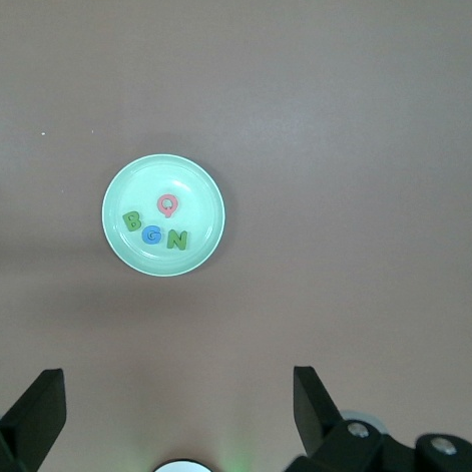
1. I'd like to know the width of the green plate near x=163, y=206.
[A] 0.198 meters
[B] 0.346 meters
[A] 0.198 meters
